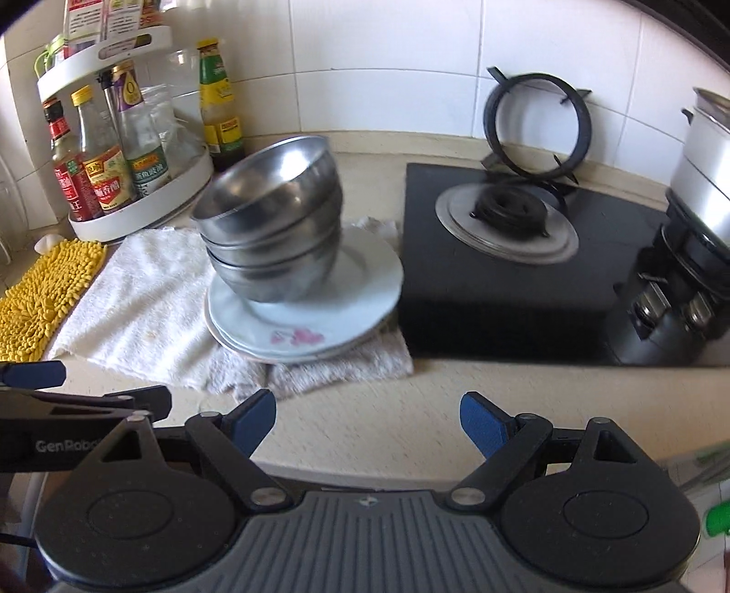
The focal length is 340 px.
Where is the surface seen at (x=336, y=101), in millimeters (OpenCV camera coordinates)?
(-55, -391, 528)

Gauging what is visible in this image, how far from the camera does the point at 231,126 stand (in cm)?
50.7

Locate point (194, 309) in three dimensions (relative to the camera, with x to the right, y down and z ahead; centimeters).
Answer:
(-17.9, -0.8, 32.1)

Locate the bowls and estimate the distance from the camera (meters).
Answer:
[273,227], 0.207 meters

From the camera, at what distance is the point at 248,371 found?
0.258 metres

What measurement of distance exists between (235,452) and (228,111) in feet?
2.013

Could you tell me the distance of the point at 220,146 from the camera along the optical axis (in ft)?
1.716

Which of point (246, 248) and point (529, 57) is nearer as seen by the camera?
point (246, 248)

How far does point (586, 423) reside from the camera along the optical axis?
0.752 ft

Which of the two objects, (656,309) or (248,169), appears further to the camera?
(656,309)

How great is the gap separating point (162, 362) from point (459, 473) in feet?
0.888

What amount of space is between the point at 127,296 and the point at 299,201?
28.3 centimetres

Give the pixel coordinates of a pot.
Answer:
(703, 182)

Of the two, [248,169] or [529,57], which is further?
[529,57]

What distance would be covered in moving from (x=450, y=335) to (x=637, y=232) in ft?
1.390

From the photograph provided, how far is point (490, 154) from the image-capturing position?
53.5cm

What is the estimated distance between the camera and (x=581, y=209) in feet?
1.473

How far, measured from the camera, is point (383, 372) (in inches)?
10.34

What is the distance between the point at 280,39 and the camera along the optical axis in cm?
43.5

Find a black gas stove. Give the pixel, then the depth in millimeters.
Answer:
[515,273], 343 millimeters
